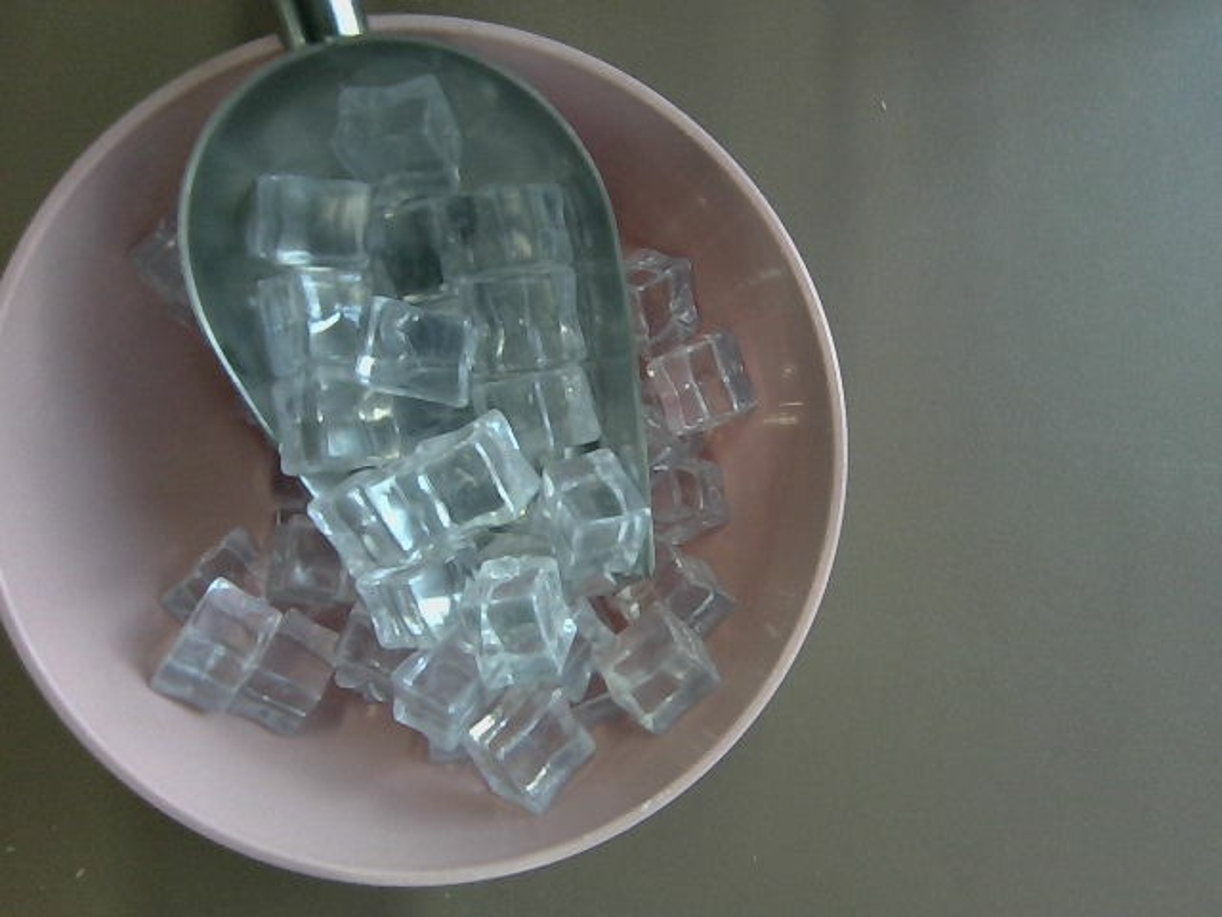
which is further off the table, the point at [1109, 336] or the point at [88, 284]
The point at [88, 284].
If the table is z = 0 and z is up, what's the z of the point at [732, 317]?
5.8 cm.
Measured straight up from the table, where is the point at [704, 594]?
6.2 cm.
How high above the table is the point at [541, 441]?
8.8 cm.
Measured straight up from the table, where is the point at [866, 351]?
0.0 cm.
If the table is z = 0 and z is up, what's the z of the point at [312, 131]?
9.7 cm.
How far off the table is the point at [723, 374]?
5.5 cm.
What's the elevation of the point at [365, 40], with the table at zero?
11.7 cm.
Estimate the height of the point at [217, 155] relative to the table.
10.7 cm.
